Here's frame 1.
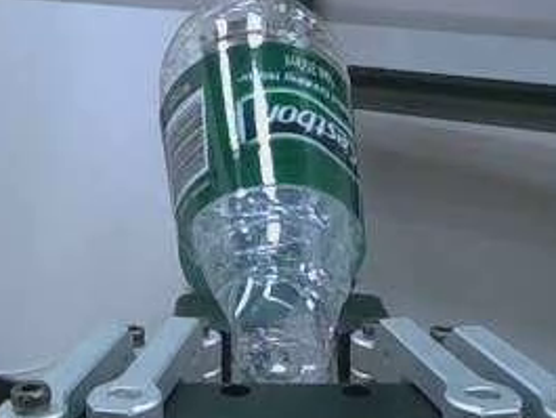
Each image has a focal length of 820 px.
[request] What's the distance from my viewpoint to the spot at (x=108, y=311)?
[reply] approximately 1.32 m
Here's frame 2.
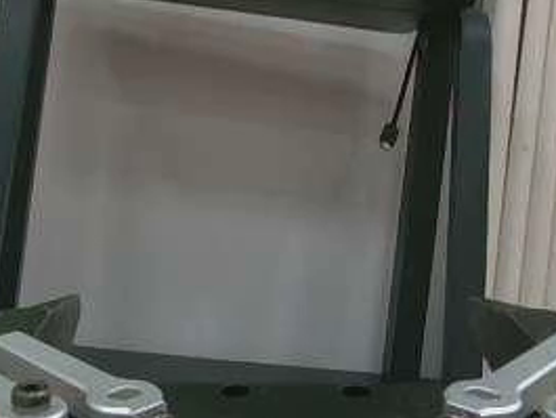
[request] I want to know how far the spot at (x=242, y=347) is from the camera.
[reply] approximately 1.21 m
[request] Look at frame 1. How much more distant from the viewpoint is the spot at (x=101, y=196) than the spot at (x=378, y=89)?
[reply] approximately 0.43 m
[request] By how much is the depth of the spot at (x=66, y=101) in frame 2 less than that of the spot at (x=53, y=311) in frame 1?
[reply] 0.22 m
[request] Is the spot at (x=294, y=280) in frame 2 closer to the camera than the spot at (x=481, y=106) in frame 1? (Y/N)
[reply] N
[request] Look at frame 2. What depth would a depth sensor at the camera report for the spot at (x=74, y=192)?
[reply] approximately 1.14 m
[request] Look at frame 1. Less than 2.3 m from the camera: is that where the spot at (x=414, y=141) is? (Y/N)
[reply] Y
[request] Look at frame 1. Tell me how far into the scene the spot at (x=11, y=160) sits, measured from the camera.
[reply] approximately 1.37 m
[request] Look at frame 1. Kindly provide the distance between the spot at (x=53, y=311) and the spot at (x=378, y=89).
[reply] approximately 0.72 m
